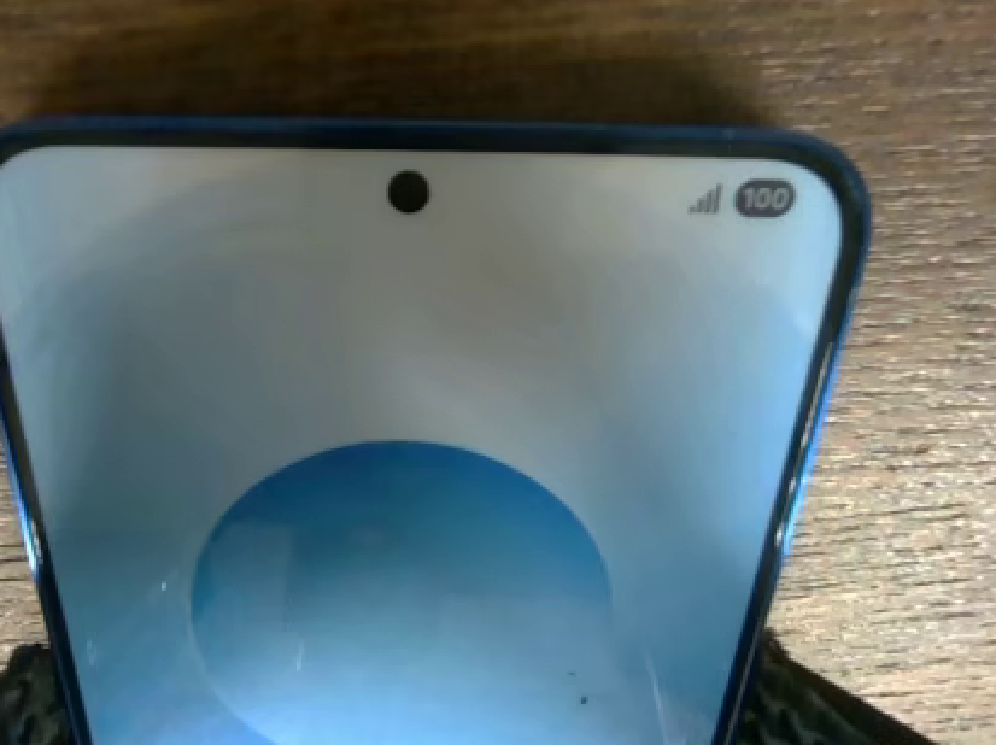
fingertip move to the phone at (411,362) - Right: 0.1 centimetres, up: 4.7 centimetres, back: 1.1 centimetres.
